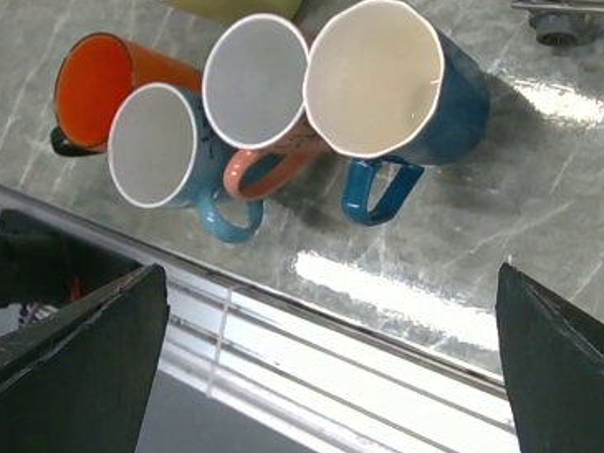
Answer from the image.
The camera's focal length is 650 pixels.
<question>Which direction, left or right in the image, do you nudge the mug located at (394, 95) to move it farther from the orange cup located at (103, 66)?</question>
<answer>right</answer>
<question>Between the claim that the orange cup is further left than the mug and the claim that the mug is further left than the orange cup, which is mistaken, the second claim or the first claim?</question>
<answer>the second claim</answer>
